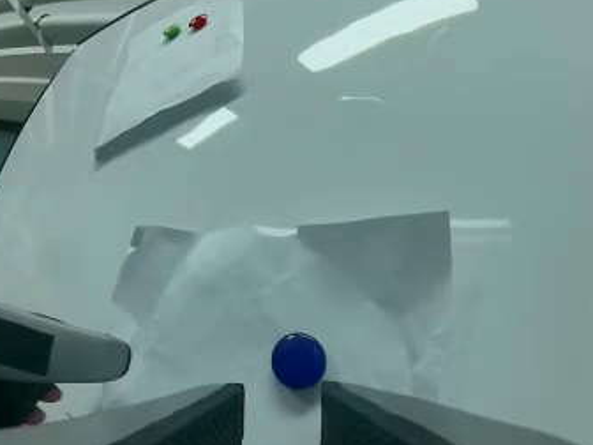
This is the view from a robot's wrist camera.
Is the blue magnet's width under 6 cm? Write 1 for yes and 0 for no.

1

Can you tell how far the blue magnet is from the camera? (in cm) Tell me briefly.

Roughly 13.2 cm from the viewpoint.

